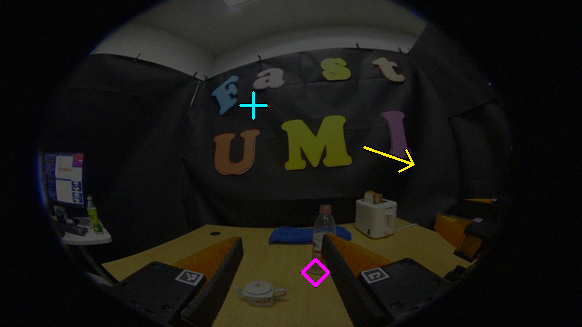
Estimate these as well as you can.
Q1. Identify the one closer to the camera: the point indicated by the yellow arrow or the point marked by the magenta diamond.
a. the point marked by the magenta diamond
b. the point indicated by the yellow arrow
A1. a

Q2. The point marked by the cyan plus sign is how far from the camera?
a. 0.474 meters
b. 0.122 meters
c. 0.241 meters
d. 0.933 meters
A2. d

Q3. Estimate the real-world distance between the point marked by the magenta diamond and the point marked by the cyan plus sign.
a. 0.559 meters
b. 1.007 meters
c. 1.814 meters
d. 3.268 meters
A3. b

